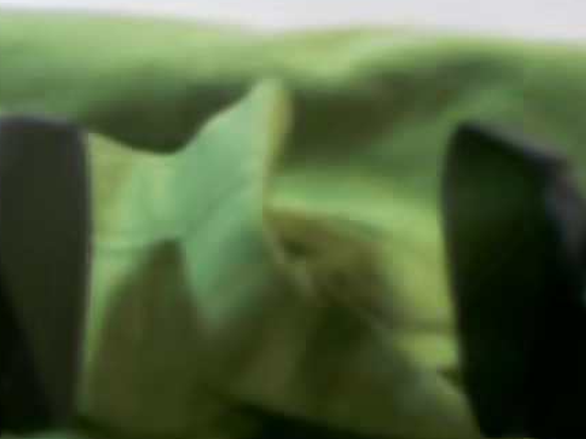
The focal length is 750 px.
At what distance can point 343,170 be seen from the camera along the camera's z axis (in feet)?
0.492

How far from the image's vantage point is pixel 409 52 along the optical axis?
0.480ft

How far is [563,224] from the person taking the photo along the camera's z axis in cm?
8.3

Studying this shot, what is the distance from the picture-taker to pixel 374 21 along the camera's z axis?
177 mm

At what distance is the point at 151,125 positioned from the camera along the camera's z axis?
0.151 meters

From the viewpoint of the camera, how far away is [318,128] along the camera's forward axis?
148 millimetres

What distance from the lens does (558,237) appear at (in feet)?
0.271

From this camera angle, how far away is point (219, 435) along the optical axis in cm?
13.7

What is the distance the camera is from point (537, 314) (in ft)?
0.283
